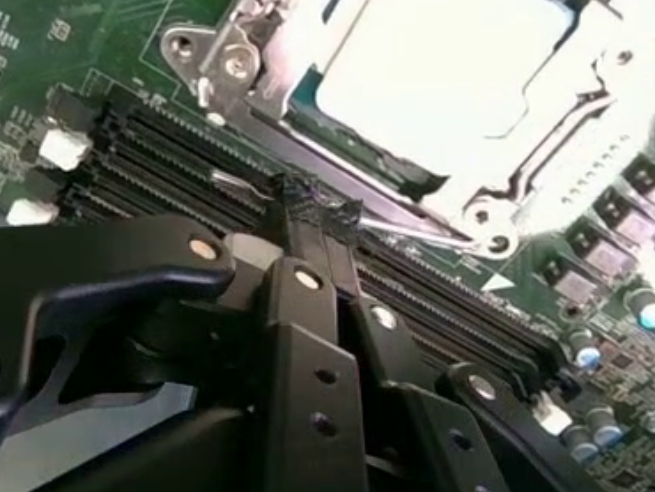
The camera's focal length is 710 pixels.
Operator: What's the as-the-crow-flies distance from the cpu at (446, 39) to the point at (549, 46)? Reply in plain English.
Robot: Somewhere around 2.2 cm.
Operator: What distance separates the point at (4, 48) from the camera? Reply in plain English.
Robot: Roughly 15.6 cm from the viewpoint.
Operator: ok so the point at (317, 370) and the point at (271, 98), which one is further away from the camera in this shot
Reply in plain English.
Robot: The point at (271, 98) is further away.
